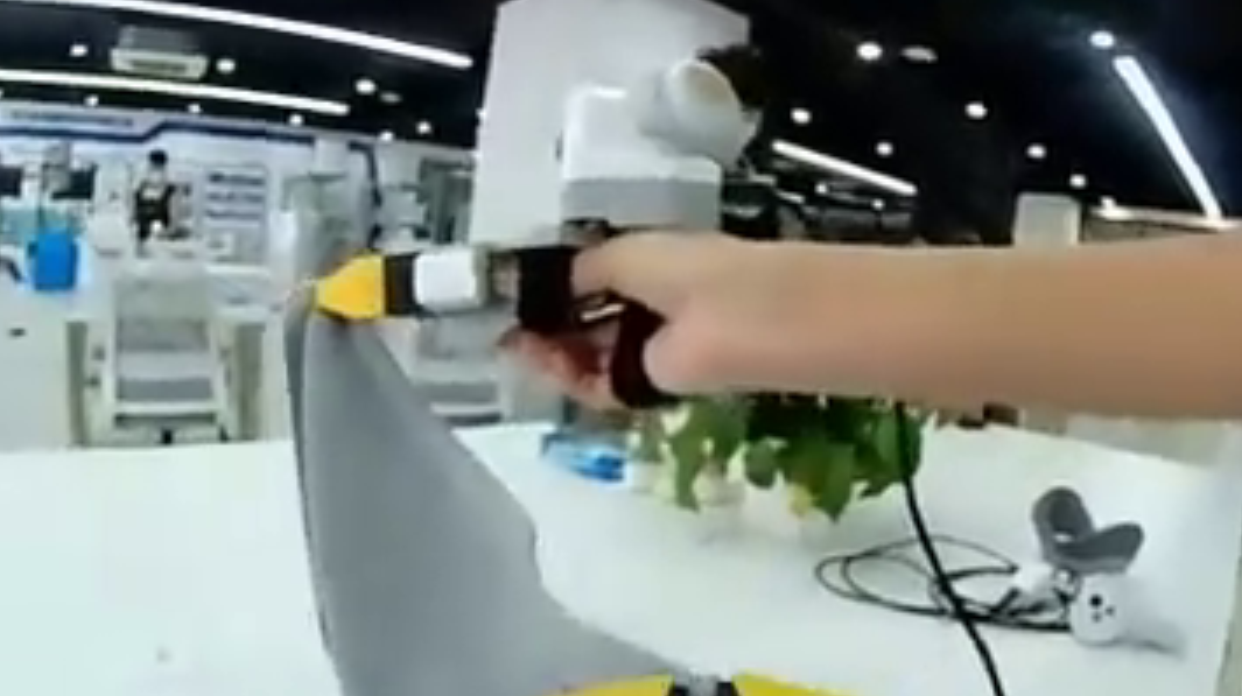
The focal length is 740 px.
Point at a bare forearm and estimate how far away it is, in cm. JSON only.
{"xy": [1236, 323], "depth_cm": 20.7}
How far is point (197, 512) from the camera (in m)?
0.679
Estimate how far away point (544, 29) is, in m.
3.780
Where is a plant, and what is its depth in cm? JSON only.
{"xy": [834, 452], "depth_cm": 82.8}
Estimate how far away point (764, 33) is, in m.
4.412
